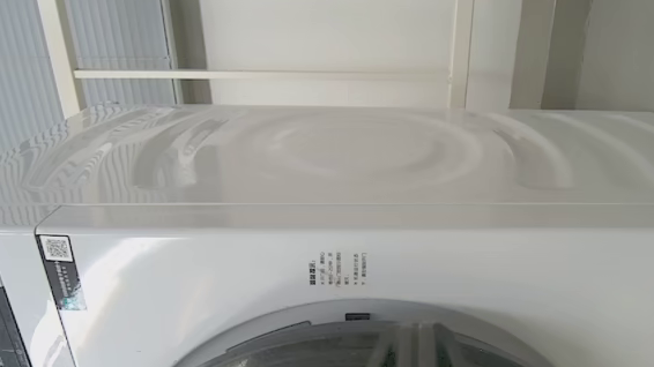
Find the depth of the spot at pixel (14, 38).
1) 62.4 cm
2) 123.9 cm
Answer: 2)
What is the distance between the camera and the spot at pixel (193, 266)?
1) 149.5 cm
2) 80.4 cm
3) 43.2 cm
4) 278.1 cm
Answer: 3)
am i right that the spot at pixel (514, 302) is further from camera than the spot at pixel (604, 61)
1) Yes
2) No
Answer: 2)
Quick one: depth of the spot at pixel (488, 49)?
1) 116.9 cm
2) 247.5 cm
Answer: 1)
Find the depth of the spot at pixel (578, 91).
1) 77.0 cm
2) 38.4 cm
3) 54.4 cm
4) 108.9 cm
Answer: 4)
If I drew a straight line from the spot at pixel (578, 91) to the spot at pixel (514, 302), how long would it be?
1) 122.7 cm
2) 80.5 cm
Answer: 2)
How far does the spot at pixel (577, 328) lie from the point of view of this shot?
1) 42.6 cm
2) 93.4 cm
Answer: 1)
What's the distance between the spot at pixel (488, 49) and the spot at pixel (577, 328)?
1) 85.1 cm
2) 55.3 cm
3) 201.5 cm
4) 130.9 cm
Answer: 1)
